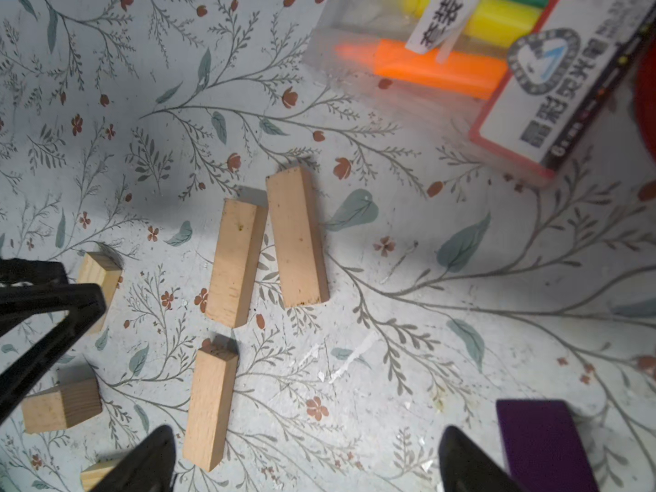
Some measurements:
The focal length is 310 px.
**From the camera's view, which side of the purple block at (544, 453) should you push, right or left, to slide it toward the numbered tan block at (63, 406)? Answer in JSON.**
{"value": "right"}

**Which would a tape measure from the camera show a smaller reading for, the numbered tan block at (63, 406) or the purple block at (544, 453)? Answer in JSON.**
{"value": "the purple block"}

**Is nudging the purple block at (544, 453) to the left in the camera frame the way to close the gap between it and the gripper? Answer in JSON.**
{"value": "yes"}

